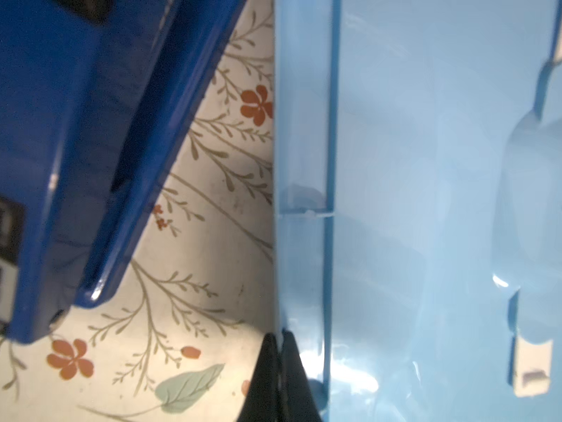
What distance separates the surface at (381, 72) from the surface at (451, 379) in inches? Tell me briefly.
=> About 5.1 in apart.
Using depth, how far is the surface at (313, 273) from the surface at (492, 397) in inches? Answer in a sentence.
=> It comes to 4.1 in.
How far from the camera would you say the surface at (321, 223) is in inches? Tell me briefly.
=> 3.9 in, roughly.
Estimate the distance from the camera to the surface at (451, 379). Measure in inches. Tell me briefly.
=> Maybe 4.3 in.
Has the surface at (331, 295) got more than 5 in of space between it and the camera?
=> no
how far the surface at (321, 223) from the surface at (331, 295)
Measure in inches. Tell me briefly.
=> Best guess: 1.2 in.
